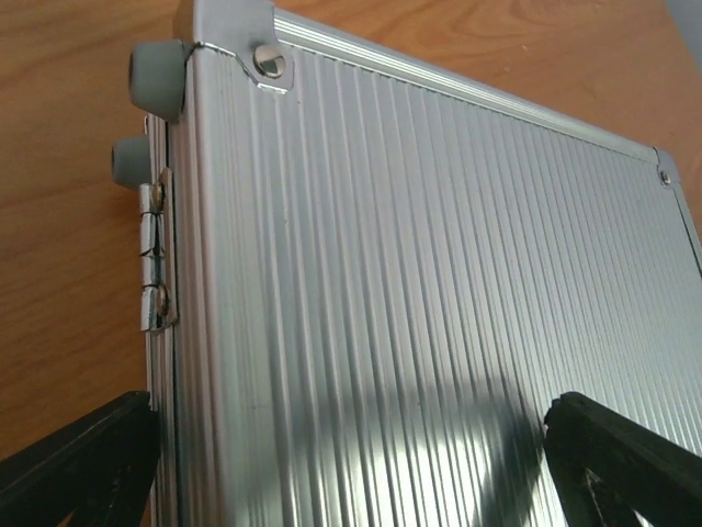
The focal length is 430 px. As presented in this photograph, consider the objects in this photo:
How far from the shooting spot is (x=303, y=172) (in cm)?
7.7

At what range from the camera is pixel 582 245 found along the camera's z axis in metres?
0.120

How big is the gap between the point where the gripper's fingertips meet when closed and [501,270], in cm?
4.8

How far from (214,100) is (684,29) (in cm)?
67.7

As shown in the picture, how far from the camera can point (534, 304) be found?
0.332 ft

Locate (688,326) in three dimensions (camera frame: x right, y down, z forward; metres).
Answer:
(0.115, 0.021, 0.144)

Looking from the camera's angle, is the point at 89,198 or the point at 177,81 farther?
the point at 89,198

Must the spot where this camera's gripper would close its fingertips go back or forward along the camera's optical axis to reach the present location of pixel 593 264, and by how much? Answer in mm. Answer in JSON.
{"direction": "forward", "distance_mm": 25}

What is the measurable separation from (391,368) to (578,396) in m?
0.042

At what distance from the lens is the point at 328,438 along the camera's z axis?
0.067 metres

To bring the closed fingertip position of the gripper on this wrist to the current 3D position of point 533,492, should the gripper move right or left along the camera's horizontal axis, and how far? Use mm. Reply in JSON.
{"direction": "right", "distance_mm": 37}

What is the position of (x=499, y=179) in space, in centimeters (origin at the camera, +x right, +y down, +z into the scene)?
(3.8, -2.1, 10.7)

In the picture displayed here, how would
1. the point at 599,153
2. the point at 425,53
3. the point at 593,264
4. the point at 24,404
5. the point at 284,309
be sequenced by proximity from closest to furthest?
the point at 284,309, the point at 24,404, the point at 593,264, the point at 599,153, the point at 425,53

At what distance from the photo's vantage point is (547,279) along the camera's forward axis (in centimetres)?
10.7

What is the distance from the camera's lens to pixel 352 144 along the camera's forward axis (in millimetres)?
85

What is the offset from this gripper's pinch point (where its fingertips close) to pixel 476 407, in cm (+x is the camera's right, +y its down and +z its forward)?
(2.4, -0.7, -1.1)

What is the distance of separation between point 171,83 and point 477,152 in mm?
70

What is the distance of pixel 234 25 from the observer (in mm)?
77

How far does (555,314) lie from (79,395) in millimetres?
117

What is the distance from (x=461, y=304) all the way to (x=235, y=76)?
61 millimetres

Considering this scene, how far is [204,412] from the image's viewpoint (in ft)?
0.199

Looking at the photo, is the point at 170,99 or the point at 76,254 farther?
the point at 76,254

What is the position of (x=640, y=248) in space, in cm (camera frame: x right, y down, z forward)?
(9.5, -0.5, 13.8)

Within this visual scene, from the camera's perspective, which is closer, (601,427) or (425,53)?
(601,427)

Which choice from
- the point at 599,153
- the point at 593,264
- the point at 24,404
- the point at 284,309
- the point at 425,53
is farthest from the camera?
the point at 425,53

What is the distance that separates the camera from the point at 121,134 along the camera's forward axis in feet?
0.407

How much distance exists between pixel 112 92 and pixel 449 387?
124mm
